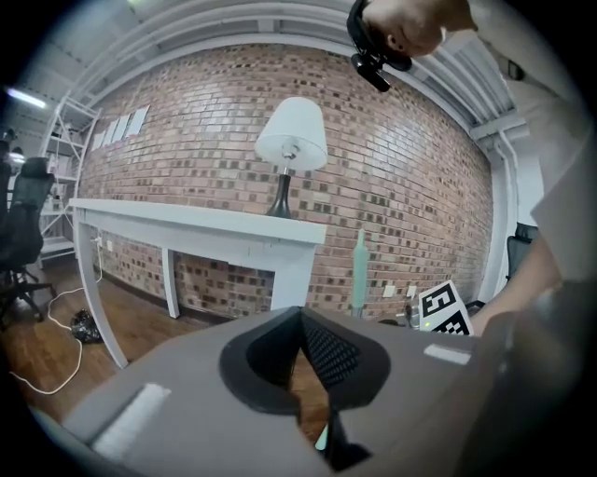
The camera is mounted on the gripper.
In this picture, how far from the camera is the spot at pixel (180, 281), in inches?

I'd estimate 30in.

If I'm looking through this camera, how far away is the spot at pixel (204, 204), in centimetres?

73cm from the camera.

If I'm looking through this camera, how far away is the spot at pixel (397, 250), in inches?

I'd say 34in.

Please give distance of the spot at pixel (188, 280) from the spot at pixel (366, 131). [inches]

Roughly 60in.

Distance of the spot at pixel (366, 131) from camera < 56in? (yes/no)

Yes.

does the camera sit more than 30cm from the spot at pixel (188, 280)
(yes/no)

Yes.

